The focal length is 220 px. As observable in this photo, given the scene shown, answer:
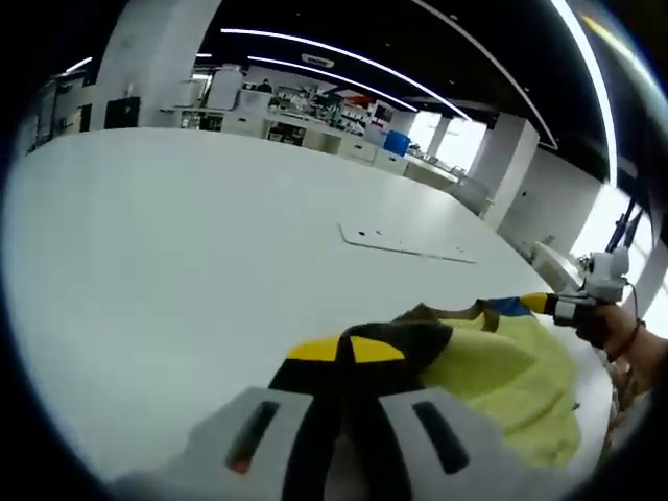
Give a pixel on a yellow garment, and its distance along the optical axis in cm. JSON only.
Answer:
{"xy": [502, 372], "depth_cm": 12.6}

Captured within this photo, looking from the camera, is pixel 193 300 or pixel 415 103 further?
pixel 415 103

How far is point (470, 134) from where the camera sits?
458.6cm

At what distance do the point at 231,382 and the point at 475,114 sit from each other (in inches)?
258.42

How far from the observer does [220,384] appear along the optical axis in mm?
100

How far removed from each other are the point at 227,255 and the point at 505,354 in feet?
0.884

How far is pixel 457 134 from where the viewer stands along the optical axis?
16.322 ft

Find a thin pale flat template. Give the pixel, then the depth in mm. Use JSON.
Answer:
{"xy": [408, 241], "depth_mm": 359}

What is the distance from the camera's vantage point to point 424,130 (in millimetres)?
5917

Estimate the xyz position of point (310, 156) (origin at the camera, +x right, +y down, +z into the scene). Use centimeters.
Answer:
(-10.5, -29.2, 67.9)

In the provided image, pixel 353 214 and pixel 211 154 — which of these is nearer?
pixel 353 214

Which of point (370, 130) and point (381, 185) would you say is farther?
point (370, 130)

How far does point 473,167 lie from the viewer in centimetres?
434.4

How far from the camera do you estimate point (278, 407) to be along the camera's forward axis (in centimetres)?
5.4

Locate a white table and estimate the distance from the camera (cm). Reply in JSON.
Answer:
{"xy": [177, 239], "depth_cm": 18.5}

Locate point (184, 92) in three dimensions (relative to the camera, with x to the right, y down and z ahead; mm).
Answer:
(-1531, -1476, 1314)

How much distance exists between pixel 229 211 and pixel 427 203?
0.589 m

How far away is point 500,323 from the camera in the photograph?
20.7 centimetres

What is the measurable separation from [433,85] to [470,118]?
4.462 feet

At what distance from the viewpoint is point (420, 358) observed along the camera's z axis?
0.124m
